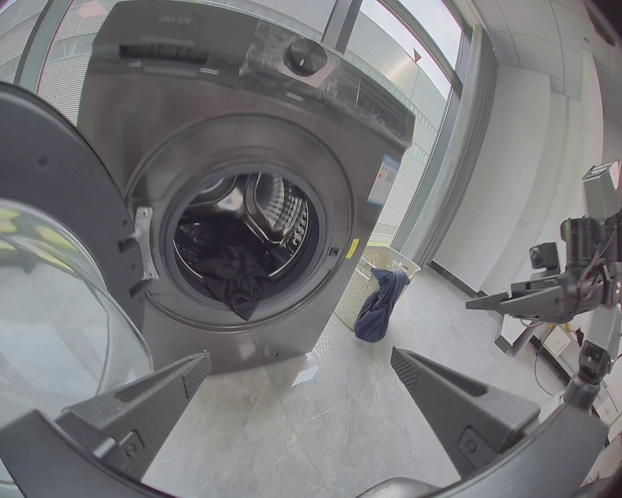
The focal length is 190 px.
Q1. Depth to pixel (144, 126), please.
A1. 16.3 cm

Q2. how much deeper in the frame is pixel (336, 422) than pixel (333, 223)
A2. 6.3 cm

Q3. For the log: distance between pixel (294, 346) and pixel (333, 223)?
A3. 42.9 cm

Q4. the depth at pixel (294, 346)?
A4. 58.8 cm

Q5. Pixel (447, 348): more than 200 cm from the lens or not? (Y/N)
A5. N

